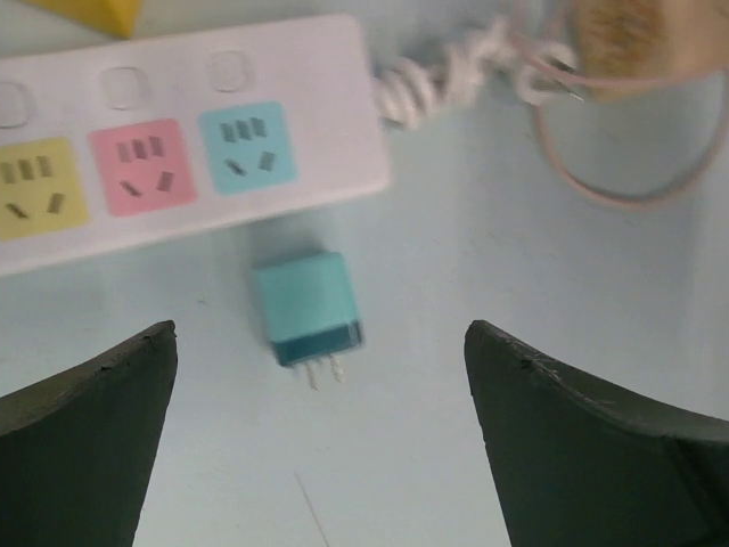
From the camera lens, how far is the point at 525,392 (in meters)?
0.107

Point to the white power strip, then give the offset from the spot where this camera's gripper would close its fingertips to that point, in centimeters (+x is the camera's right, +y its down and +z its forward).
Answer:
(112, 137), offset (-8.4, -7.2, 3.3)

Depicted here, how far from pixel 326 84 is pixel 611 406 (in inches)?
6.65

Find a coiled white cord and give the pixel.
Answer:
(459, 81)

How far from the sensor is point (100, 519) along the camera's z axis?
95 mm

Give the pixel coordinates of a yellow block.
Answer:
(83,9)

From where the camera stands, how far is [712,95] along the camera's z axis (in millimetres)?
314

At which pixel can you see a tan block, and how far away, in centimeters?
(664,34), 23.3 centimeters

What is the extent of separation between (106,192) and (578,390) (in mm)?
173

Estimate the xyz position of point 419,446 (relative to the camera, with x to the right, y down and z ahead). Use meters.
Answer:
(0.029, 0.093, 0.267)

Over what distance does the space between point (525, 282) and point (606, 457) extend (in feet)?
0.689

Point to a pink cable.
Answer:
(633,202)

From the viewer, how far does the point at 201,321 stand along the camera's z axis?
22.6 centimetres

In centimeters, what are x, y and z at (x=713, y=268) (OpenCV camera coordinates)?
(21.8, -0.3, 32.4)

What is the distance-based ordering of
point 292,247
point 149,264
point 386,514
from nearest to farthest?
point 149,264 → point 292,247 → point 386,514

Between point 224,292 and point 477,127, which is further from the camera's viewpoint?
point 477,127

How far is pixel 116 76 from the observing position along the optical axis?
0.593ft

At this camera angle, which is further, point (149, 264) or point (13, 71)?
point (149, 264)

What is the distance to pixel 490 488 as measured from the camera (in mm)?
283

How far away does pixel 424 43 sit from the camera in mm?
252

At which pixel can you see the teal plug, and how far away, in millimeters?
(308,305), 215 millimeters

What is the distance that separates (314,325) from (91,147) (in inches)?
4.53

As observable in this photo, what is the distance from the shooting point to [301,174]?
206 mm
